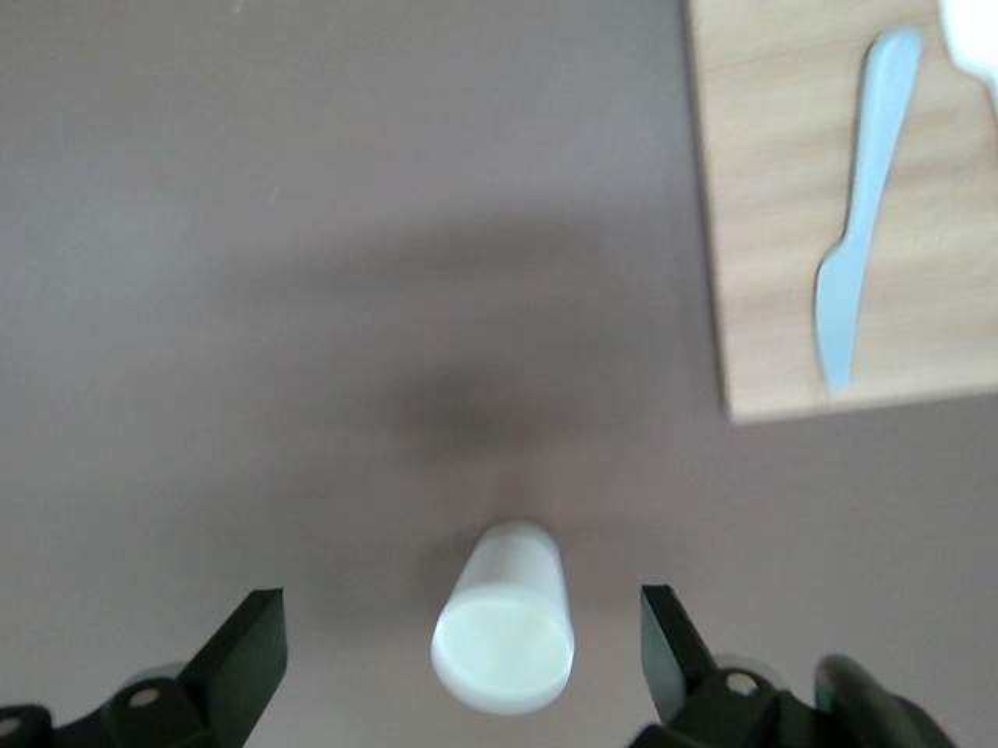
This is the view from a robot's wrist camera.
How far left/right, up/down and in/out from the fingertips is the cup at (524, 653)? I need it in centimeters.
2 right, 11 down, 15 forward
